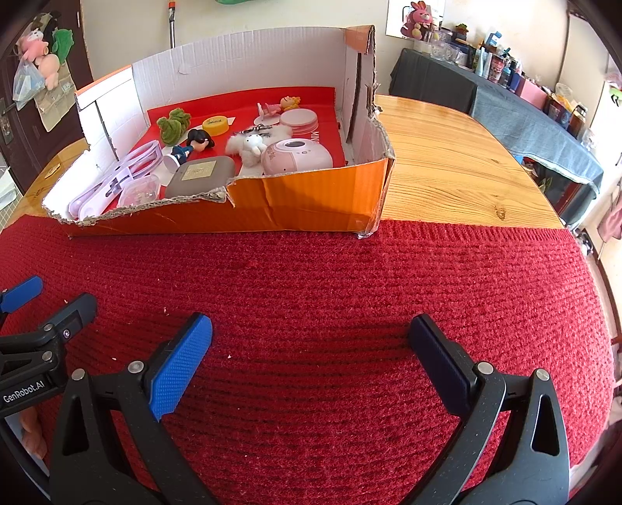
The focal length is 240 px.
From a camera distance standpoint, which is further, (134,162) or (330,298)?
(134,162)

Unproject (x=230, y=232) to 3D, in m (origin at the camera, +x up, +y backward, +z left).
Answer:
(0.010, -0.140, 0.047)

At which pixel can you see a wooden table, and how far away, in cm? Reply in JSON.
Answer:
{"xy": [459, 163], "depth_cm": 21.0}

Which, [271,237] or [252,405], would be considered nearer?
[252,405]

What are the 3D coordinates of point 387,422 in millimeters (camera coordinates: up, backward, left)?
(-76, -81, -34)

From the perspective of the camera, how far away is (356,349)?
103 millimetres

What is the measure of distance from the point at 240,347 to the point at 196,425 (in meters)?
0.05

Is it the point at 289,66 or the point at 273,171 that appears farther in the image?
the point at 289,66

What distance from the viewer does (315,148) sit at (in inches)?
5.75

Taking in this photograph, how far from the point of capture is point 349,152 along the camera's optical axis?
0.630 feet

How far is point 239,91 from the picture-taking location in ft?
0.76

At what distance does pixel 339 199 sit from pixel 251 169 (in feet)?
0.32

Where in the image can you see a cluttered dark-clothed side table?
(525, 113)

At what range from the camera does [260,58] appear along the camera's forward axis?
20.1 centimetres

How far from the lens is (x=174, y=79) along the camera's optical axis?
209 mm

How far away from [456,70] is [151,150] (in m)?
0.89

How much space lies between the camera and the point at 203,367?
0.10 meters

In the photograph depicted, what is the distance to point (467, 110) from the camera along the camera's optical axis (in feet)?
1.60

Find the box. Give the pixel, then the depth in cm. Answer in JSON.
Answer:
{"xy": [303, 198], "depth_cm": 10.8}

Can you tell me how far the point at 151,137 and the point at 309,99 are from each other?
20.4cm
